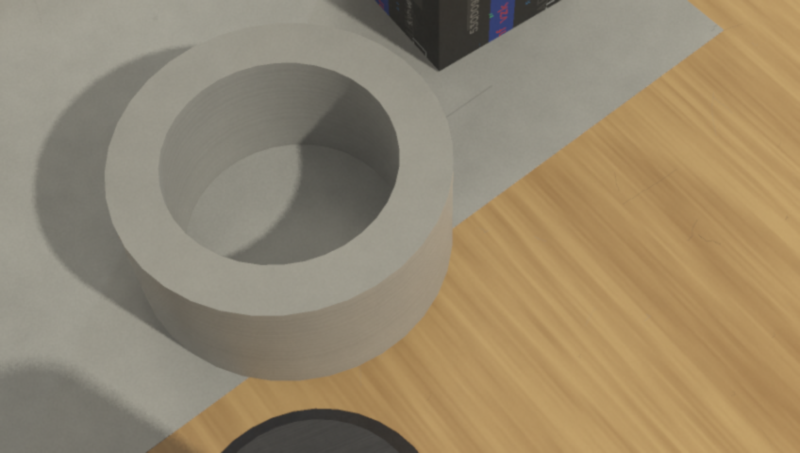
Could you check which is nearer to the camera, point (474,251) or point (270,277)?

point (270,277)

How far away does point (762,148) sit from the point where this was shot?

0.442 m

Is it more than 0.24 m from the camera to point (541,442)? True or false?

true

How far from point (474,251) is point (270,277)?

0.087 m

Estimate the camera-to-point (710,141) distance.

0.444 m

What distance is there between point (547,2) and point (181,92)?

0.152 m

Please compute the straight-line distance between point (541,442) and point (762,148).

0.139 m

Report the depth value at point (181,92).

0.401 m

